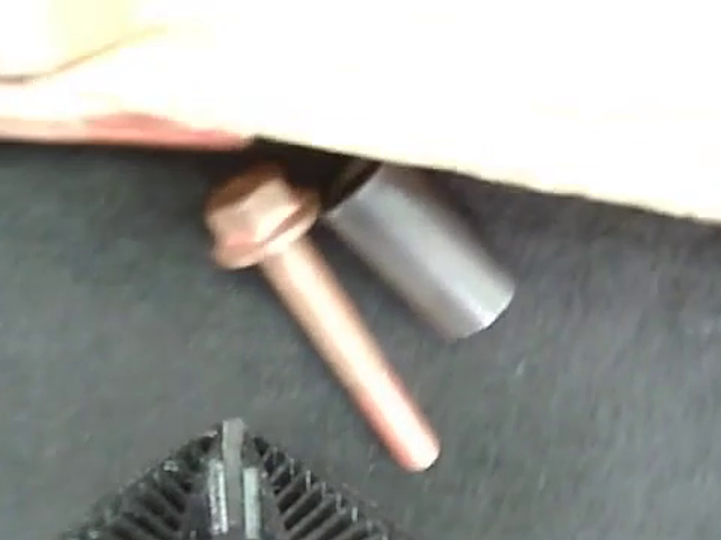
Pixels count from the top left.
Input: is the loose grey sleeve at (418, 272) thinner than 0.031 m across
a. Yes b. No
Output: a
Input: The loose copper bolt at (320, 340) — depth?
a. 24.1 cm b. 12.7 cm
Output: b
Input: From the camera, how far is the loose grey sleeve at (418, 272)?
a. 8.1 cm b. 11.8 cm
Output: b
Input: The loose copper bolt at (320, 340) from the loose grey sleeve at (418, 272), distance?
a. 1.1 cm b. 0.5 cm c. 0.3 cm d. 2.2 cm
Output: d
